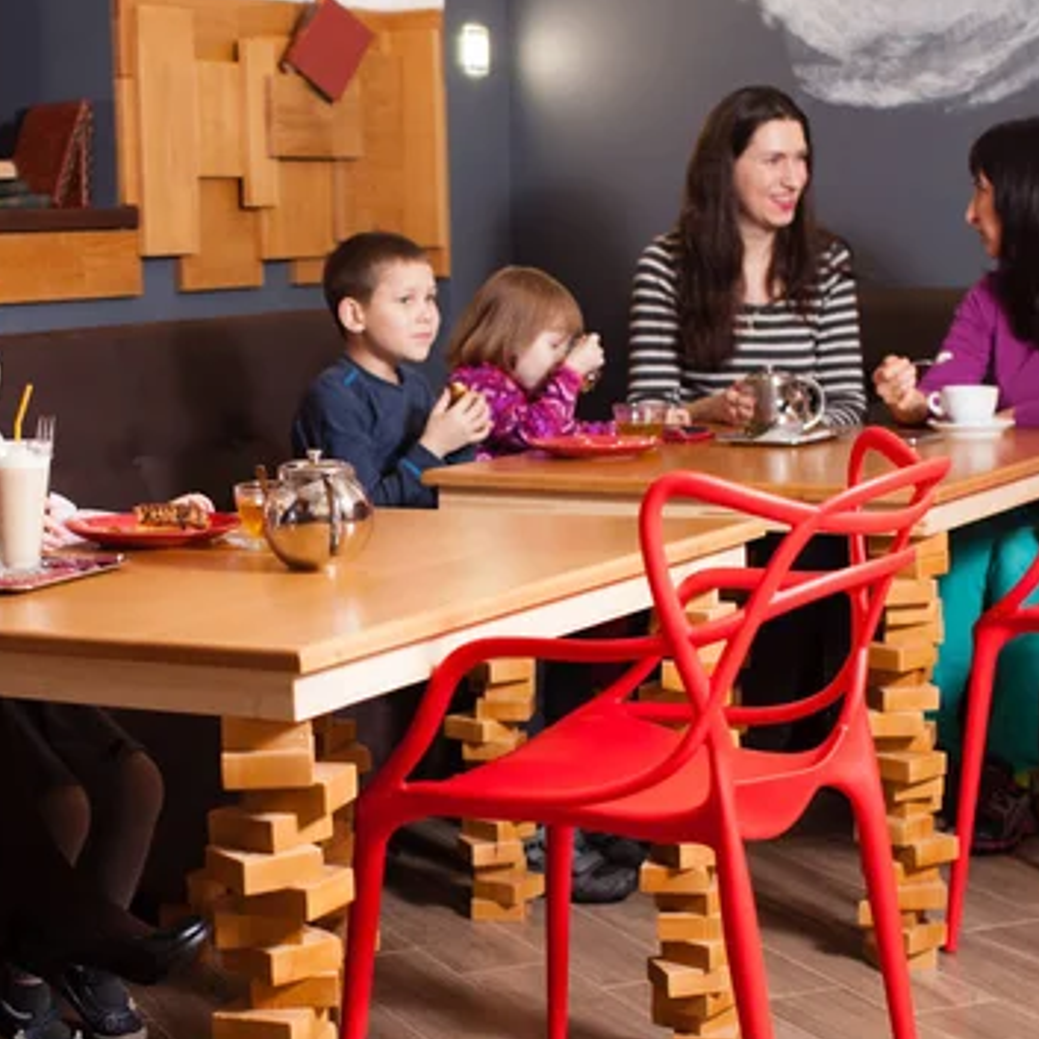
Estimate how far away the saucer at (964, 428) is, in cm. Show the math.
Opposite edges: (930, 427), (1013, 424)
Physical size ≈ 12.9 cm
Size in pixels = √((1013 − 930)² + (427 − 424)²) = 83 px
Focal length ≈ 2450 px
Distance from the camera = focal length × physical size / size in pixels = 2450 × 12.9 / 83 = 380.8 cm
